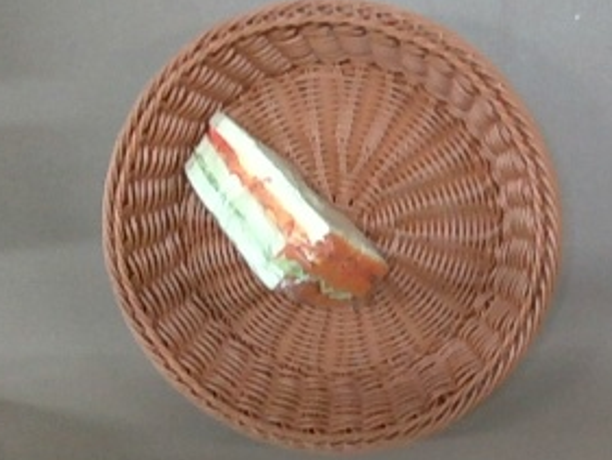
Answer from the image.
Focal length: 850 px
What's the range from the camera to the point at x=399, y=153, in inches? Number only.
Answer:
22.5
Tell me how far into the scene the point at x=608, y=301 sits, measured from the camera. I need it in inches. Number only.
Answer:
22.5
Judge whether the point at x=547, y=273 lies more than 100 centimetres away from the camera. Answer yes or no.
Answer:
No.
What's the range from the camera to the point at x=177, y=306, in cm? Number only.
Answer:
60.0
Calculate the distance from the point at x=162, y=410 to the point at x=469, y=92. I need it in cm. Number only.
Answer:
32.2
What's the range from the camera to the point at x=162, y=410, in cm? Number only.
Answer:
64.4
